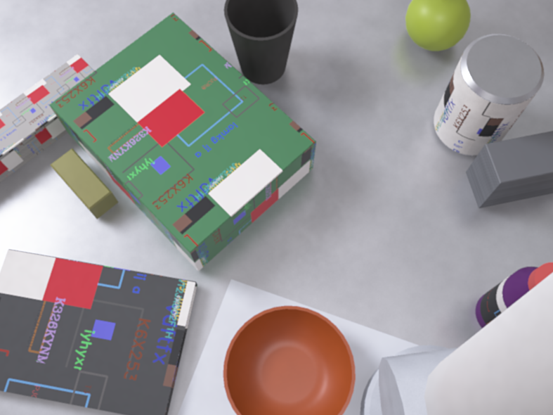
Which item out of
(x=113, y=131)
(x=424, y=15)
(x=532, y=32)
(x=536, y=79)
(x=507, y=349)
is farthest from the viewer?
(x=532, y=32)

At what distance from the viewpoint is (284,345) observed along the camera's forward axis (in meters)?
0.557

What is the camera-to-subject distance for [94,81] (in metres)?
0.592

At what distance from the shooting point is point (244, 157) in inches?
22.14

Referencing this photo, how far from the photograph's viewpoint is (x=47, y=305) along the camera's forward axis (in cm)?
56.1

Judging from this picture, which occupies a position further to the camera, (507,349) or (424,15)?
(424,15)

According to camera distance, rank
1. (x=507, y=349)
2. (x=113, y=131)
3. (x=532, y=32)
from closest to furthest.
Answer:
1. (x=507, y=349)
2. (x=113, y=131)
3. (x=532, y=32)

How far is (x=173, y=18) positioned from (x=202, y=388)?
36.4 centimetres

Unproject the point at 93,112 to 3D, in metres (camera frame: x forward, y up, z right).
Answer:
(0.579, 0.090, -0.174)

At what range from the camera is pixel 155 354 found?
54.5 cm

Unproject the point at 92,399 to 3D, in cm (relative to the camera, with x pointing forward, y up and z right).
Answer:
(53.1, -16.7, -16.1)

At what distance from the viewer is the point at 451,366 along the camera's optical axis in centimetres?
34.7

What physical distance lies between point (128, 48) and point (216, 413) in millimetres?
360

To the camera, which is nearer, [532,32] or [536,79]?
[536,79]

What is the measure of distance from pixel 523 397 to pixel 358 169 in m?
0.396

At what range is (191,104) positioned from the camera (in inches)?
22.94

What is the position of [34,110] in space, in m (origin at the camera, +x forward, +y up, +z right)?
(0.610, 0.098, -0.244)

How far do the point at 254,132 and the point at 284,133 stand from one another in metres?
0.028

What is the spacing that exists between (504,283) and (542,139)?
15.1cm

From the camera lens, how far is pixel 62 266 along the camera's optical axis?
574mm

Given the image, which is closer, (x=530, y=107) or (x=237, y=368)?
(x=237, y=368)

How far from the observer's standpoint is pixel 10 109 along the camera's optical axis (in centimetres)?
61.0

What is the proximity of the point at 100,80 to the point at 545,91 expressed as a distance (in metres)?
0.468
